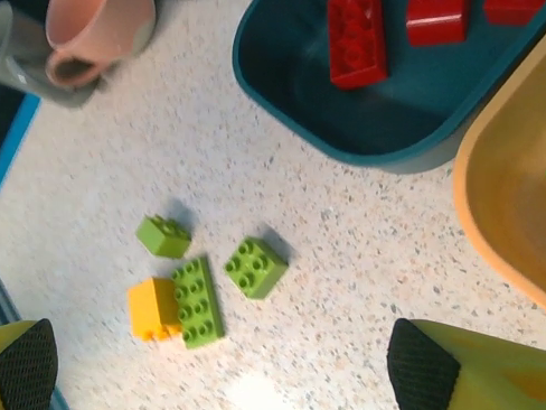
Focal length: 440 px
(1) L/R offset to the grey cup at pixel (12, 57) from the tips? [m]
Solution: left 0.209 metres
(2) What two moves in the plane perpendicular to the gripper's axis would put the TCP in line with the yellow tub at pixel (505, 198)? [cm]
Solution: right 14.6 centimetres, then down 3.5 centimetres
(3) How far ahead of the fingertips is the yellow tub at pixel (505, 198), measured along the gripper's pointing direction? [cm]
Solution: roughly 12.7 centimetres
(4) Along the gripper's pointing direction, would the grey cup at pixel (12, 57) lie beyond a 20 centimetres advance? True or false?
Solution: true
